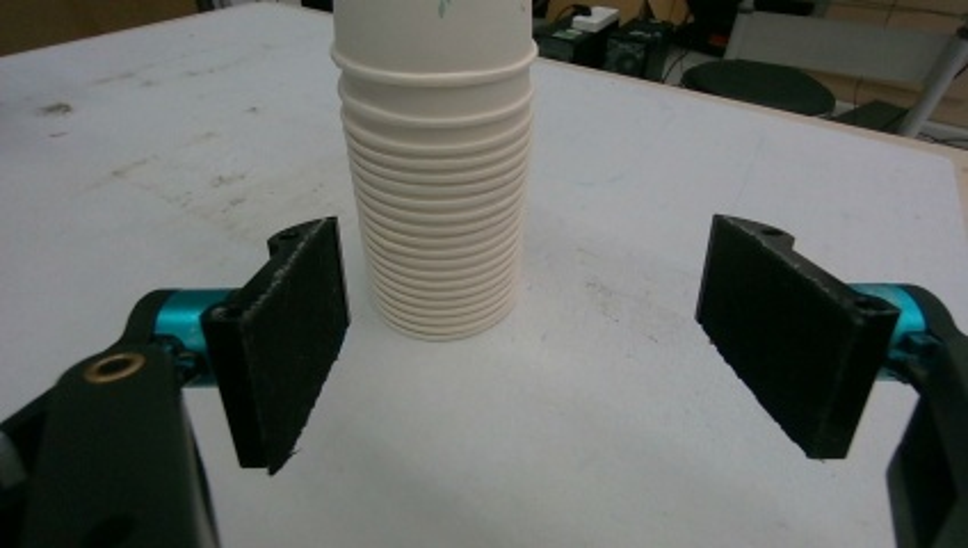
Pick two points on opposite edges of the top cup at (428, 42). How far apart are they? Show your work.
Real size ≈ 6.4 cm
Edges: (334, 42), (533, 42)
Size in the image = 533 - 334 = 199 px
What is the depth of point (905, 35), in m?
1.469
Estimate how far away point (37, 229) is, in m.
0.278
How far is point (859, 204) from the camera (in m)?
0.315
